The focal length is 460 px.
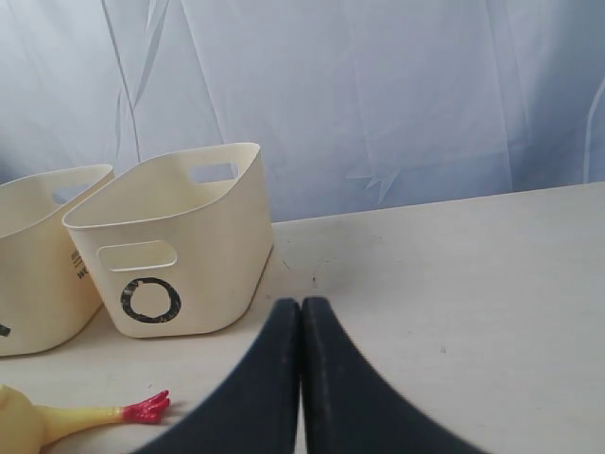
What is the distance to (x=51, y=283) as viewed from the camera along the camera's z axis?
20.29 inches

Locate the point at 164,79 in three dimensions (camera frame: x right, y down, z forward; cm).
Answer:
(-23.4, -21.9, 80.6)

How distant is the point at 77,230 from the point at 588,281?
0.503m

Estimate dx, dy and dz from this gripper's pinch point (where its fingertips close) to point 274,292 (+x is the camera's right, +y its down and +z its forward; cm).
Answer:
(-3.1, 6.9, 43.3)

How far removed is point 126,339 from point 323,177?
443 mm

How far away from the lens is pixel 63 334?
0.539 meters

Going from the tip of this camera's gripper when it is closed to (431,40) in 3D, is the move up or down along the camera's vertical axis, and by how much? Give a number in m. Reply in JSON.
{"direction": "up", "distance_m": 0.287}

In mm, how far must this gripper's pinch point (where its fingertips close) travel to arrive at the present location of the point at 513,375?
328

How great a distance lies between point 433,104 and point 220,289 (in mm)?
478

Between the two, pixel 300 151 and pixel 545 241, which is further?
pixel 300 151

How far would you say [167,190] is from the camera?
665 mm

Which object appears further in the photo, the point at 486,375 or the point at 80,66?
the point at 80,66

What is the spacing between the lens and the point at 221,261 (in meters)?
0.470

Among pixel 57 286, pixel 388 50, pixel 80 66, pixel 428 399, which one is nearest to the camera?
pixel 428 399

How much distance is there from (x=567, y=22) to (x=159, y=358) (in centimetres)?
70.7

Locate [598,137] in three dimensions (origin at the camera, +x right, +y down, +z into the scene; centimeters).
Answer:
(47.3, -11.1, 74.7)

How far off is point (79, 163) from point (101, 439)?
63.9 cm

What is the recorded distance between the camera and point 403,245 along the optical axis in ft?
1.971

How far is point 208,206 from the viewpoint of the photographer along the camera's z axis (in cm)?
44.1

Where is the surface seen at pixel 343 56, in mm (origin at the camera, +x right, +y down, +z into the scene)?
(68, -240, 744)

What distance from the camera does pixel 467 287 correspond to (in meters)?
0.497

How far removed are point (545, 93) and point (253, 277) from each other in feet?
1.757

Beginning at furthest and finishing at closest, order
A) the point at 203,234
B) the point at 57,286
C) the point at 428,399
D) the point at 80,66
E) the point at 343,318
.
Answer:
the point at 80,66, the point at 57,286, the point at 343,318, the point at 203,234, the point at 428,399

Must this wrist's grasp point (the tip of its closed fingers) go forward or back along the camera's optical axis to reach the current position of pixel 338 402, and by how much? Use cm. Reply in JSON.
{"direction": "back", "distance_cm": 4.8}

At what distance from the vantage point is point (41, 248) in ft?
1.641

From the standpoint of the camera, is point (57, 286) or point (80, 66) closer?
point (57, 286)

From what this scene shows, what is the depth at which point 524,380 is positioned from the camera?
37.2 centimetres
